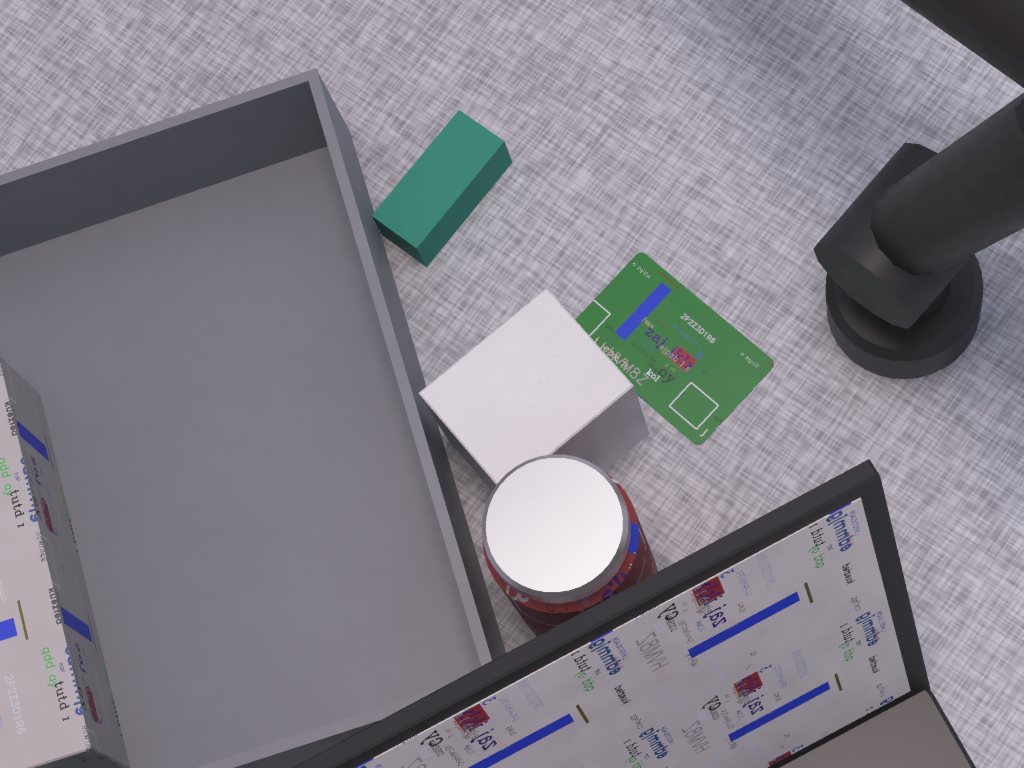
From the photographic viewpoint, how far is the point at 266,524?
109.4 cm

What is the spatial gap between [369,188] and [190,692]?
0.847 ft

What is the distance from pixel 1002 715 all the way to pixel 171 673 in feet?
1.235

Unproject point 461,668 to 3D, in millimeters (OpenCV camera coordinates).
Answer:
(-23, 129, 1060)

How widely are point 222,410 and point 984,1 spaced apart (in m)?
0.486

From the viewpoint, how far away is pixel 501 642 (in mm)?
1056

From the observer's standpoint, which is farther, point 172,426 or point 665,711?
point 172,426

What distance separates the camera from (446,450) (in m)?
1.094

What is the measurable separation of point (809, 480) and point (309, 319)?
251mm

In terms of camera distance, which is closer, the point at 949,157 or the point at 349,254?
the point at 949,157

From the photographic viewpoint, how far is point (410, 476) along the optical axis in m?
1.090

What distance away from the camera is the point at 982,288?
3.435 feet

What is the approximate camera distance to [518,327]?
102.4 centimetres

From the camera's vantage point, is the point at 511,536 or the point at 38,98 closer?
the point at 511,536

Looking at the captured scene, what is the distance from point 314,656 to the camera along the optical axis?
1.072m

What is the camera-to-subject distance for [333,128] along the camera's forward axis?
106.8 centimetres

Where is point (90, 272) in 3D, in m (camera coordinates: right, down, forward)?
(-0.207, -0.055, 1.145)
